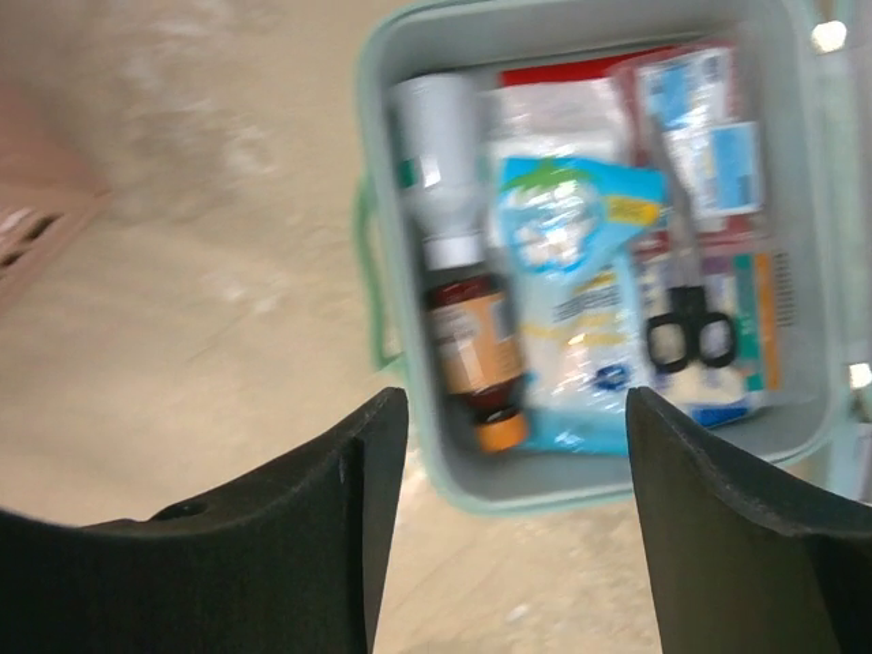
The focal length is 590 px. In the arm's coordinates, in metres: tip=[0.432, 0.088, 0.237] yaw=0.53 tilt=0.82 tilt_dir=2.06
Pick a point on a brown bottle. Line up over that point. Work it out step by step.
Brown bottle: pixel (477, 348)
Spot straight below the gripper: (505, 339)
Offset right in the image ≈ -0.016 m
Offset up in the image ≈ -0.005 m
Image right, in the arm's axes = (cos(yaw), sin(yaw)) = (cos(0.53), sin(0.53)) = (0.863, 0.506)
Image up, in the arm's axes = (-sin(yaw), cos(yaw)) = (-0.506, 0.863)
Move = offset right * image right + offset up * image up = -0.016 * (0.863, 0.506) + (-0.005) * (-0.506, 0.863) = (-0.011, -0.012) m
Target = tip + move = (0.432, 0.088) + (-0.011, -0.012) = (0.421, 0.076) m
Length of the move = sqrt((-0.011)^2 + (-0.012)^2) = 0.016 m
Lined up to begin with (within 0.02 m)? 0.016 < 0.02, so yes
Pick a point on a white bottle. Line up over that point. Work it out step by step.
White bottle: pixel (433, 98)
Spot straight below the gripper: (505, 339)
Offset right in the image ≈ -0.037 m
Offset up in the image ≈ 0.126 m
Image right, in the arm's axes = (cos(yaw), sin(yaw)) = (cos(0.53), sin(0.53)) = (0.863, 0.506)
Image up, in the arm's axes = (-sin(yaw), cos(yaw)) = (-0.506, 0.863)
Move = offset right * image right + offset up * image up = -0.037 * (0.863, 0.506) + 0.126 * (-0.506, 0.863) = (-0.096, 0.090) m
Target = tip + move = (0.432, 0.088) + (-0.096, 0.090) = (0.336, 0.178) m
Length of the move = sqrt((-0.096)^2 + 0.090^2) = 0.132 m
Lined up to begin with (within 0.02 m)? 0.132 >= 0.02, so no
